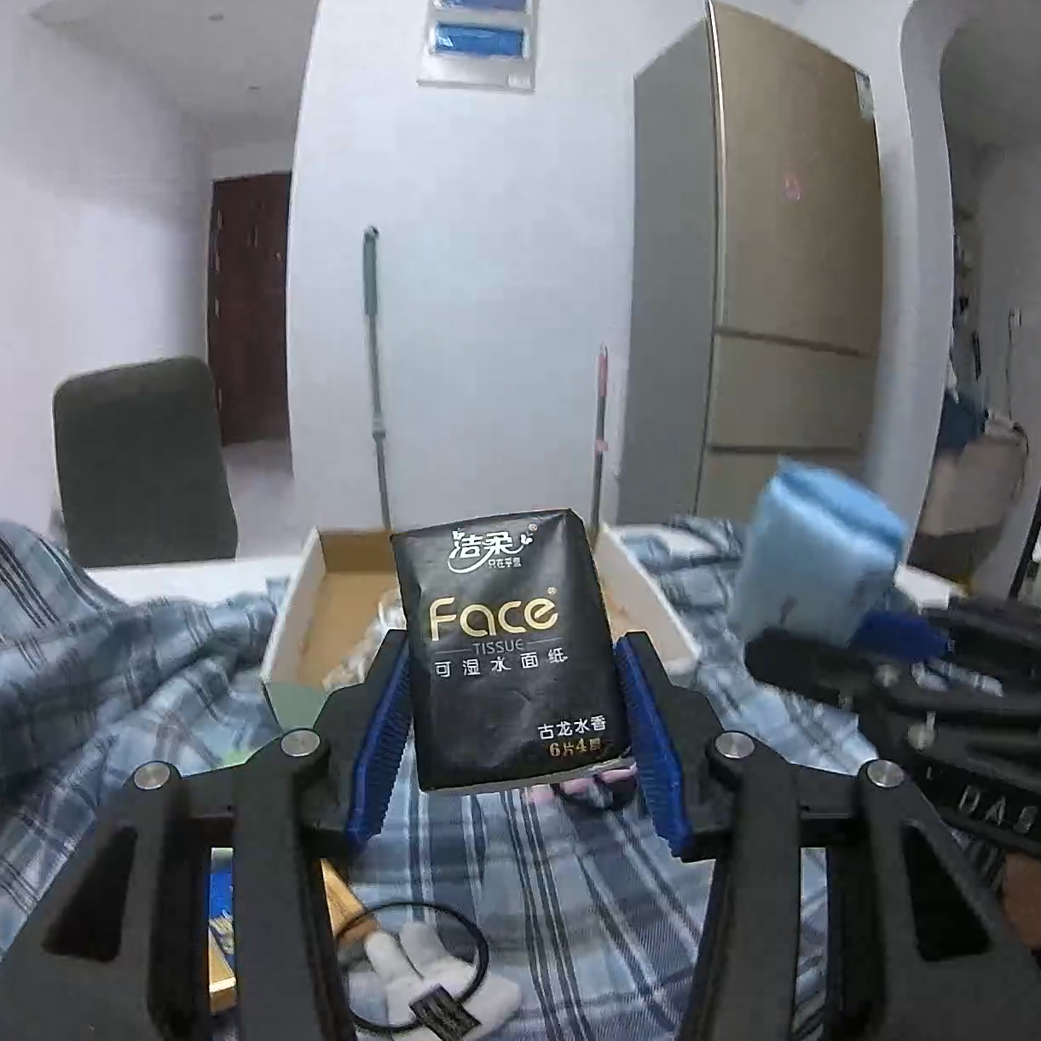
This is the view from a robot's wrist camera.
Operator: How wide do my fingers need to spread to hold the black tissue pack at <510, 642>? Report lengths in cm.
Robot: roughly 4.5 centimetres
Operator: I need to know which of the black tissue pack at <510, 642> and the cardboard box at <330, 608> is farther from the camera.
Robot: The cardboard box sits farther back.
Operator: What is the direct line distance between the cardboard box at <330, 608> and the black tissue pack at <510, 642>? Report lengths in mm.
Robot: Just about 294 millimetres.
